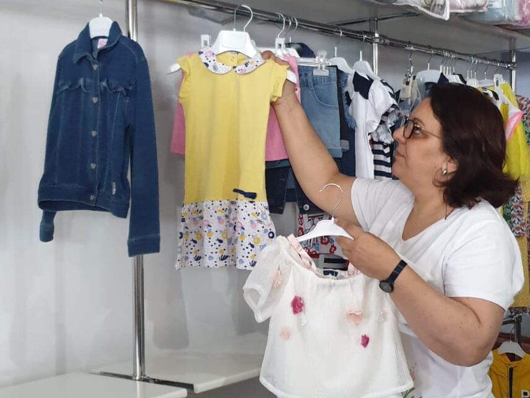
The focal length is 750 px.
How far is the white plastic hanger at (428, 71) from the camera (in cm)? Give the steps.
Edges: (429, 55), (429, 82)
True size ≈ 10.3 cm
Size in the image = 82 - 55 = 27 px
Depth = focal length * true size / size in the image = 750 * 10.3 / 27 = 286.1 cm
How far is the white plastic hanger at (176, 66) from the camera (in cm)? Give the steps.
Edges: (209, 34), (170, 74)
True size ≈ 15.6 cm
Size in the image = sqrt((209 - 170)^2 + (74 - 34)^2) = 56 px
Depth = focal length * true size / size in the image = 750 * 15.6 / 56 = 208.9 cm
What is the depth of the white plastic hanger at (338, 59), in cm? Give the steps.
Edges: (336, 29), (348, 75)
True size ≈ 15.5 cm
Size in the image = sqrt((348 - 336)^2 + (75 - 29)^2) = 48 px
Depth = focal length * true size / size in the image = 750 * 15.5 / 48 = 242.2 cm
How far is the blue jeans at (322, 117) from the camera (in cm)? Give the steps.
Edges: (327, 68), (333, 158)
True size ≈ 27.3 cm
Size in the image = sqrt((333 - 327)^2 + (158 - 68)^2) = 90 px
Depth = focal length * true size / size in the image = 750 * 27.3 / 90 = 227.5 cm
